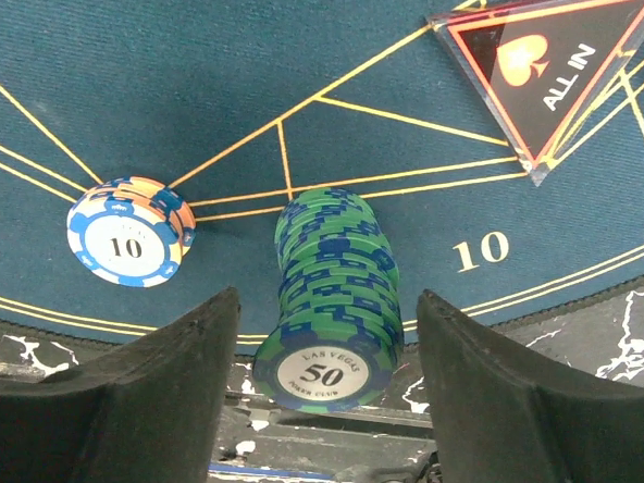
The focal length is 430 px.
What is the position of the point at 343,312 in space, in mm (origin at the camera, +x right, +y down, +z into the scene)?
(6, 19, 115)

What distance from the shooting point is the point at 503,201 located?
0.542ft

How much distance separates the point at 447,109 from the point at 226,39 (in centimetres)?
7.5

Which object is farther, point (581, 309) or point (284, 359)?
point (581, 309)

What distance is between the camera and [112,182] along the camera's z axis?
6.20 inches

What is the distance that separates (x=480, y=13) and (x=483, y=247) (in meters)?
0.093

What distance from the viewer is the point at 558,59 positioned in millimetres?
126

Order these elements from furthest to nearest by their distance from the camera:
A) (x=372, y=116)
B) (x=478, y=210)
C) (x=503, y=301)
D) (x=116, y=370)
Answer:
(x=503, y=301), (x=478, y=210), (x=372, y=116), (x=116, y=370)

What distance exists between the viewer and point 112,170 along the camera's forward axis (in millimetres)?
156

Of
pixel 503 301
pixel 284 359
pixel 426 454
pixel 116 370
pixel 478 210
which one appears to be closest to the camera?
pixel 116 370

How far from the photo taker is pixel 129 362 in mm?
83

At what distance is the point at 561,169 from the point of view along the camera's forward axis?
0.514 feet

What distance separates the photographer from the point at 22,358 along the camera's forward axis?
0.752ft

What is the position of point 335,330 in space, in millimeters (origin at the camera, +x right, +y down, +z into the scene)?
(4, 23, 110)

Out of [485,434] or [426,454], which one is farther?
[426,454]

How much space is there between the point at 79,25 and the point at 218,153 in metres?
0.055

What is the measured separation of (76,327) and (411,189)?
0.560ft

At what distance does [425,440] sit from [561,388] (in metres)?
0.259

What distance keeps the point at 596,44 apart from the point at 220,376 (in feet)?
0.486

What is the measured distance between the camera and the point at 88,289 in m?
0.192

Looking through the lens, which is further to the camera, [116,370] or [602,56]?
[602,56]

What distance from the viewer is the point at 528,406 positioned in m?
0.064

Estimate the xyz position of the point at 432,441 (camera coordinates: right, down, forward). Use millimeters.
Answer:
(77, 140, 295)
